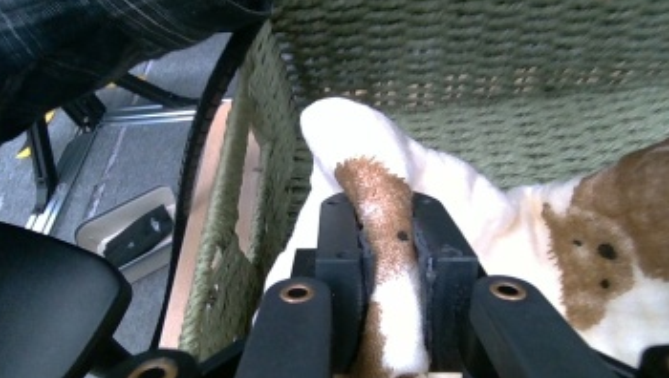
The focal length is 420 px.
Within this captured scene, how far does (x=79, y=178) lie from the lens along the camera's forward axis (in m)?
1.249

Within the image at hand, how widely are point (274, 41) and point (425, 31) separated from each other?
0.106 m

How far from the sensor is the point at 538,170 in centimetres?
29.5

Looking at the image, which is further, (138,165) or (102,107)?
(102,107)

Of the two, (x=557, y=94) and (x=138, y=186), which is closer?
(x=557, y=94)

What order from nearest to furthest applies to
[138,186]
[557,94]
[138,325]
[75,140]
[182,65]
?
[557,94] < [138,325] < [138,186] < [75,140] < [182,65]

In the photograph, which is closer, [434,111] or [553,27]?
[553,27]

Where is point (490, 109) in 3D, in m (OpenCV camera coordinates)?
(0.126, -0.064, 0.332)

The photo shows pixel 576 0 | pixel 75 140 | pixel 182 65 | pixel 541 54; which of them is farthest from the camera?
pixel 182 65

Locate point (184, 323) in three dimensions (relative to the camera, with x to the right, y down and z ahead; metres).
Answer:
(-0.054, 0.049, 0.151)

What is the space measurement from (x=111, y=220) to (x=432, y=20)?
1.037 metres

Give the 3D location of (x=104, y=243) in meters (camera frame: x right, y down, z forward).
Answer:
(-0.591, 0.141, 1.074)

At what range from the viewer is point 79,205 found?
119.1cm

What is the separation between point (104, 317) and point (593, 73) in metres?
0.387

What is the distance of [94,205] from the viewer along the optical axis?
3.882 ft

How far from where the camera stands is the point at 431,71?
31.8cm

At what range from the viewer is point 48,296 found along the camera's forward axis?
10.42 inches

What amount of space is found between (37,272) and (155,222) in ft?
2.794

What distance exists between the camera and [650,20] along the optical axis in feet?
0.932

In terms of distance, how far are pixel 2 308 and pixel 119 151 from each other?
44.66 inches

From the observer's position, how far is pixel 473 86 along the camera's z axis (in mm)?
328

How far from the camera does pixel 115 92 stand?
4.743 ft

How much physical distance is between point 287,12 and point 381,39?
6.8 centimetres
